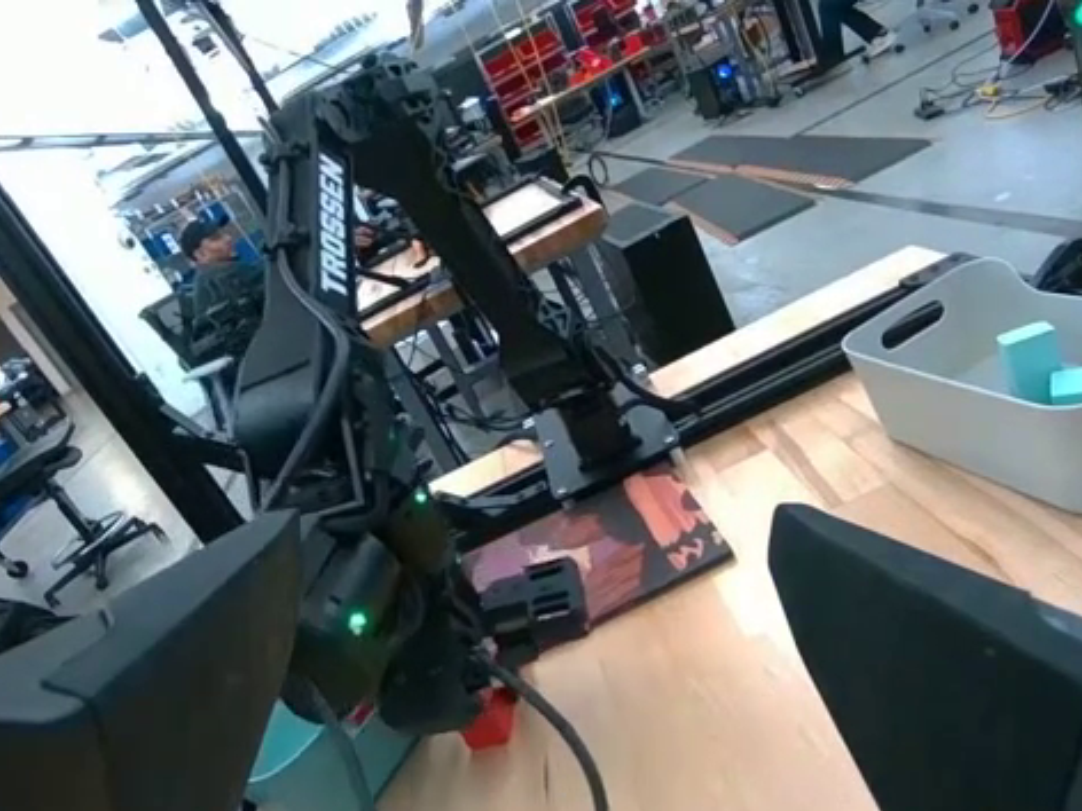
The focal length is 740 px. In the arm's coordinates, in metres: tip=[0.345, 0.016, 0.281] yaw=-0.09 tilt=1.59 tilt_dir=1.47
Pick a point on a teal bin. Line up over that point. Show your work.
Teal bin: pixel (296, 777)
Going straight down, the gripper lands: below the image
Offset right in the image ≈ -0.259 m
Offset up in the image ≈ 0.255 m
Image right, in the arm's axes = (cos(yaw), sin(yaw)) = (cos(-0.09), sin(-0.09)) = (0.996, -0.090)
Image up, in the arm's axes = (-sin(yaw), cos(yaw)) = (0.090, 0.996)
Move = offset right × image right + offset up × image up = -0.259 × (0.996, -0.090) + 0.255 × (0.090, 0.996) = (-0.235, 0.277) m
New position = tip + move = (0.345, 0.016) + (-0.235, 0.277) = (0.110, 0.293) m
Distance to move = √((-0.235)² + 0.277²) = 0.363 m
Lined up before the move (within 0.02 m)? 0.363 ≥ 0.02, so no
